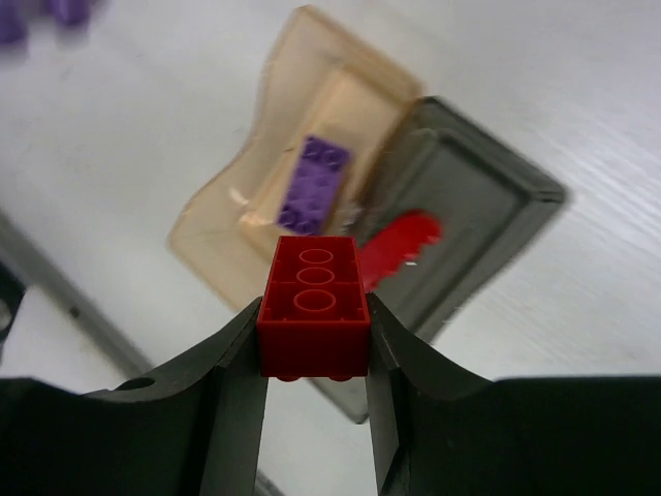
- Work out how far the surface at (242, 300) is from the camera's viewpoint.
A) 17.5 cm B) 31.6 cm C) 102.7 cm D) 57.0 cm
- B
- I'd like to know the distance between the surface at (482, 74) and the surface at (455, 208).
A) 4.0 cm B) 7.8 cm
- B
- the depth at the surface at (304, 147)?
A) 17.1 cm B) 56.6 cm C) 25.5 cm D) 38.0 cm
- C
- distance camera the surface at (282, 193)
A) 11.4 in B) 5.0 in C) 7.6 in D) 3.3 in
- A
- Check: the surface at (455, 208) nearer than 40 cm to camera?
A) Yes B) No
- A
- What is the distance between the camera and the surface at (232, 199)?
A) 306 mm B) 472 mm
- A
